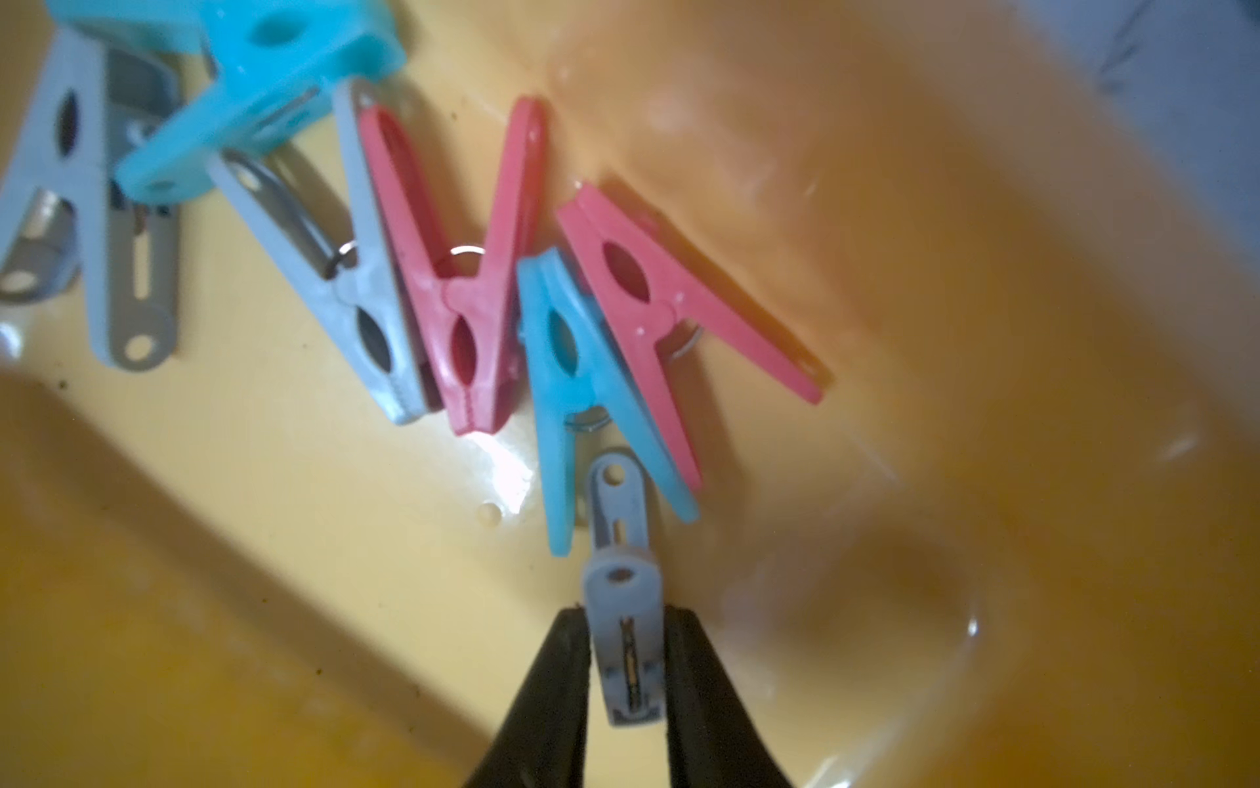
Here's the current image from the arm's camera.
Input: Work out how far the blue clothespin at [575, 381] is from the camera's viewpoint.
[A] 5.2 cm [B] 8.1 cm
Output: [B] 8.1 cm
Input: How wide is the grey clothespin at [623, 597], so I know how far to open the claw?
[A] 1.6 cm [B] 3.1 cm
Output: [A] 1.6 cm
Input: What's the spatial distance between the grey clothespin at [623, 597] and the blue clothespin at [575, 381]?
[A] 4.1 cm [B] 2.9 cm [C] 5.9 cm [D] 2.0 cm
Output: [A] 4.1 cm
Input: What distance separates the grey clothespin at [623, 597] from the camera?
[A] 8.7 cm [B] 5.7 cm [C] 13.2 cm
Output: [A] 8.7 cm
